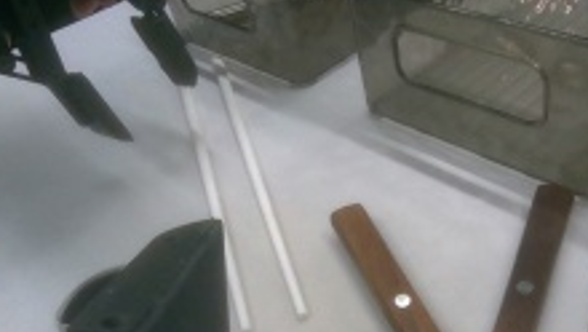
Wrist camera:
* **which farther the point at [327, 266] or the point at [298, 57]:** point at [298, 57]
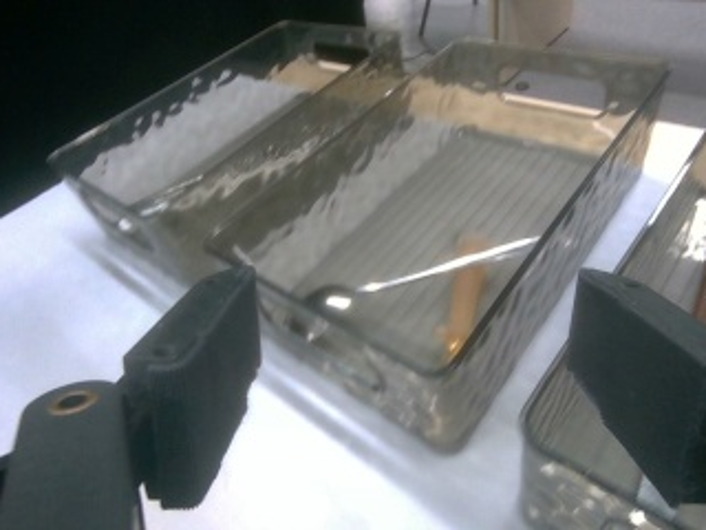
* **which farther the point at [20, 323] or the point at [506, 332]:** point at [20, 323]
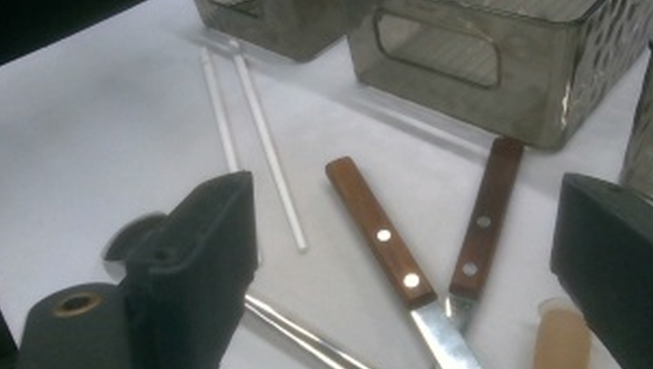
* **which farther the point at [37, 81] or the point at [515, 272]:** point at [37, 81]
